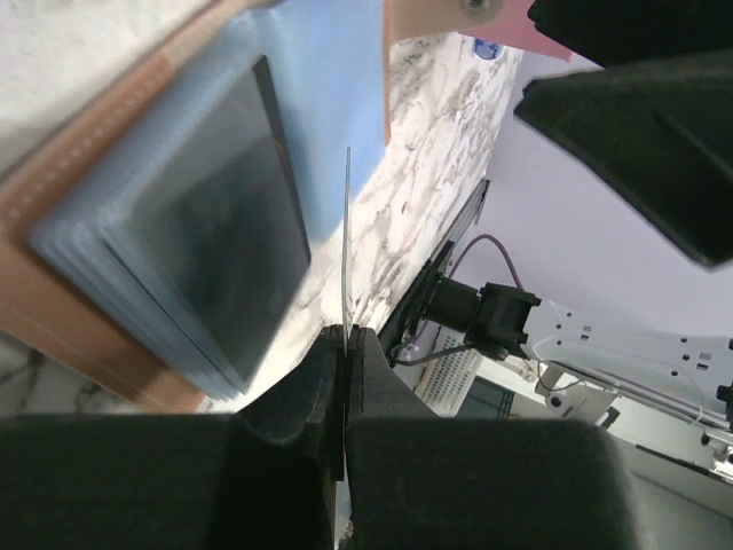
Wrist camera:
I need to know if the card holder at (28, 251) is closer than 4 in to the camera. yes
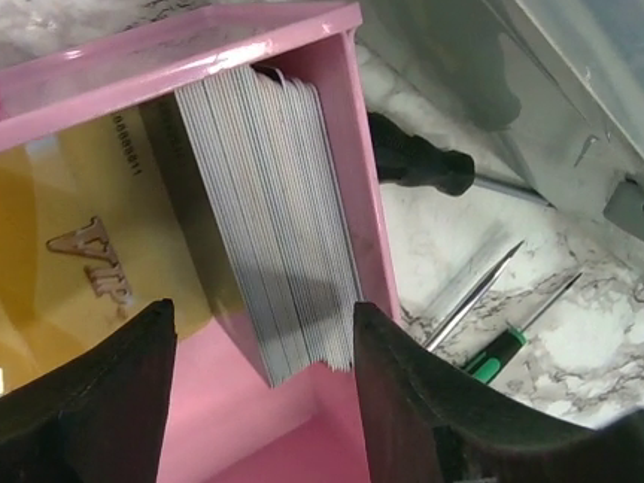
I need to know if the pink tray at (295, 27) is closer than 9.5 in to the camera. yes
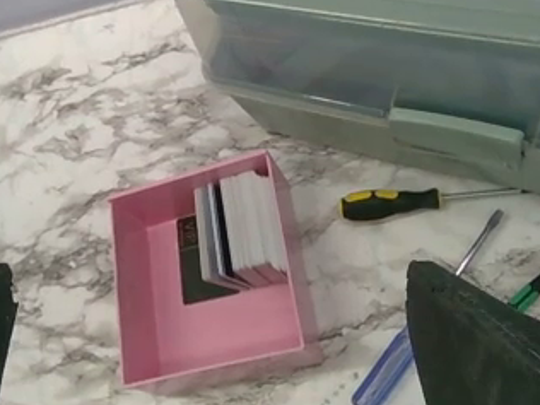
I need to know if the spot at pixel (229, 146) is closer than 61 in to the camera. yes
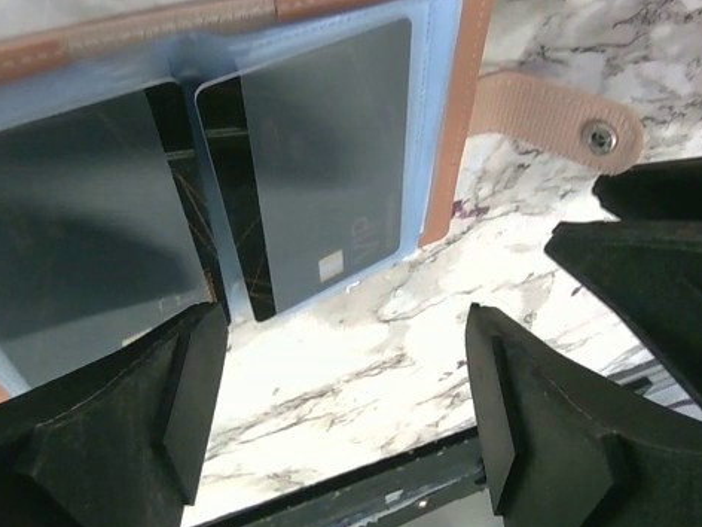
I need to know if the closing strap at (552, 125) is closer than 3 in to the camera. no
